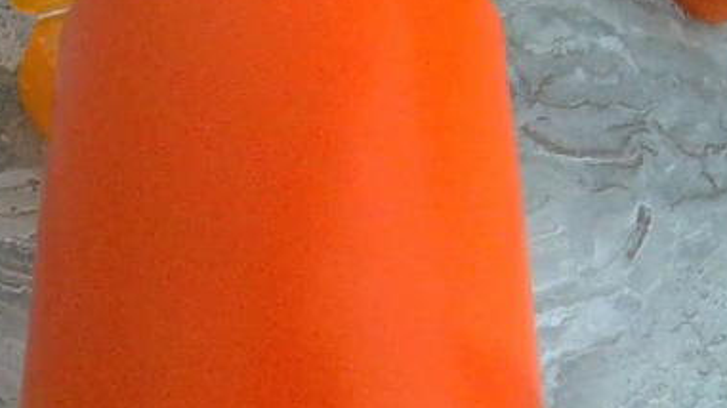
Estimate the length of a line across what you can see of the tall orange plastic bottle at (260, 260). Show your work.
Actual span ≈ 4.6 cm
Opposite edges: (37, 260), (525, 260)
Apparent span = 525 − 37 = 488 px
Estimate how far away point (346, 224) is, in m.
0.061
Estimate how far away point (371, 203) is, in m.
0.062
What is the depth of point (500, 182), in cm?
7.2
